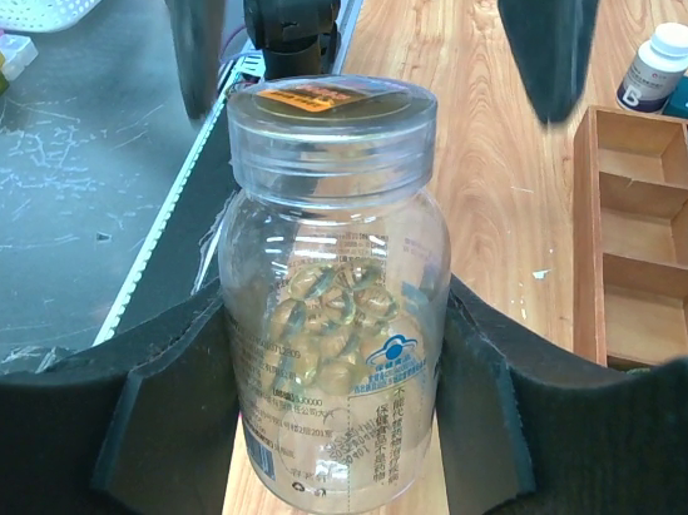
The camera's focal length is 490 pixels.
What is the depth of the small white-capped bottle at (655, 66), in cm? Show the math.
True span: about 4.8 cm
Edge pixels: (636, 56), (679, 79)
Apparent span = sqrt((679 - 636)^2 + (79 - 56)^2) = 49 px
Distance = focal length * true span / apparent span = 490 * 4.8 / 49 = 48.0 cm
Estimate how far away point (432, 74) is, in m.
0.580
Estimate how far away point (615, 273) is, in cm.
39.6
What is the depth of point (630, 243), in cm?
43.5
